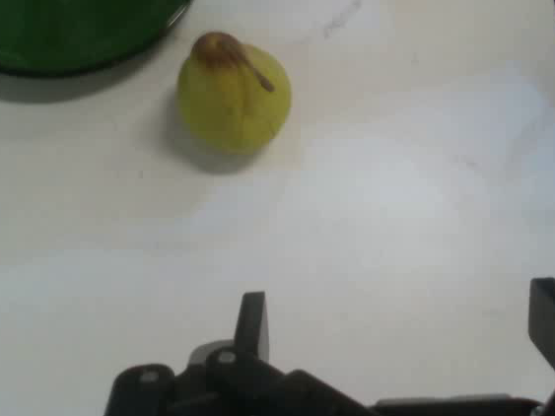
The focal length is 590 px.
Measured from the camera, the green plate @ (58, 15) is 0.44 m away.
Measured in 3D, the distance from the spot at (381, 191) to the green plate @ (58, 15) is 0.27 m.
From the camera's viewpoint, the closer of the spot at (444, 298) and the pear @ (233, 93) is the pear @ (233, 93).
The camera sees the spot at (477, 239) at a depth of 0.45 m.
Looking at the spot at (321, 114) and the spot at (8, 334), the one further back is the spot at (321, 114).
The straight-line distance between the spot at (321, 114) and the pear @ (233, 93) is 0.11 m.
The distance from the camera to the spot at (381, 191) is 0.45 m.
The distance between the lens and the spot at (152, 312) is 0.41 m.
